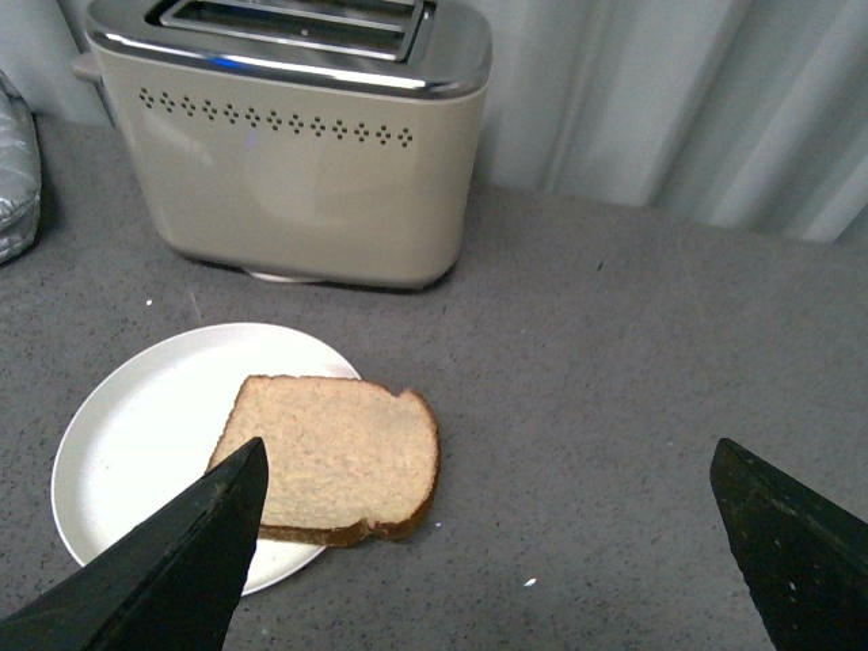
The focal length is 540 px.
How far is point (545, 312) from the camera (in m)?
0.453
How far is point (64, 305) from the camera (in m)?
0.405
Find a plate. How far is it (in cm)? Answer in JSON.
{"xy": [170, 399], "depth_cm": 36.0}
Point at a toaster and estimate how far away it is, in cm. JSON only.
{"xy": [300, 132], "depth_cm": 33.3}
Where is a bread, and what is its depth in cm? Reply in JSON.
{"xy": [350, 446], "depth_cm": 32.0}
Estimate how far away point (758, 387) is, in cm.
42.5
